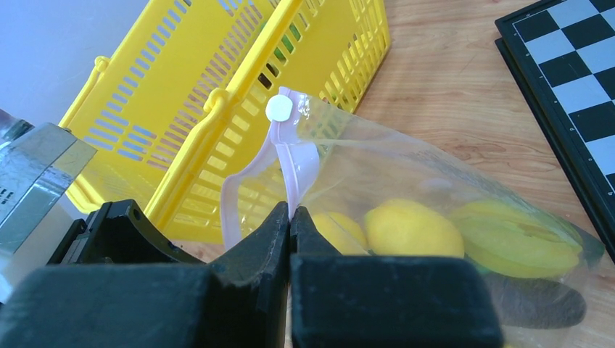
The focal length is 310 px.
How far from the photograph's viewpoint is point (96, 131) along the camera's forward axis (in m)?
0.470

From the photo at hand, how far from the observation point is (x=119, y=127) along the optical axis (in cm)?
49.0

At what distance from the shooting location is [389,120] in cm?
46.0

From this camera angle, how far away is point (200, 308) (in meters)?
0.035

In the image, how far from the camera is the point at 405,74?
47.7 centimetres

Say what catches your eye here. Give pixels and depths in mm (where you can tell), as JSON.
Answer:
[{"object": "pink zipper", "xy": [295, 164]}, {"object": "yellow basket", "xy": [217, 80], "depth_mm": 583}]

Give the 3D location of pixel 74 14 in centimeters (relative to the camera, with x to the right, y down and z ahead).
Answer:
(-50.2, -34.4, 67.2)

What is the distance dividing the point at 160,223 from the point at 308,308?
0.875ft

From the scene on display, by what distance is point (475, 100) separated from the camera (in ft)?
1.338

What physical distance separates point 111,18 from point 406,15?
2.195 feet

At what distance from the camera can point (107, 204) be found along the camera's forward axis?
0.185 meters

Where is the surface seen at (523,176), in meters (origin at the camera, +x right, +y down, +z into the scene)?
(0.246, 0.005, 0.347)

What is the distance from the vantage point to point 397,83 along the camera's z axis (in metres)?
0.478

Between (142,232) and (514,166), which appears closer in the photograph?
(142,232)

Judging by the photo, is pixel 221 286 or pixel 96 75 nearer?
pixel 221 286

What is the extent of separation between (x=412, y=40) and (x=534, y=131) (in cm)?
23.4

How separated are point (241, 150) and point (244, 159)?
14 mm

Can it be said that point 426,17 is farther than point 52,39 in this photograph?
No
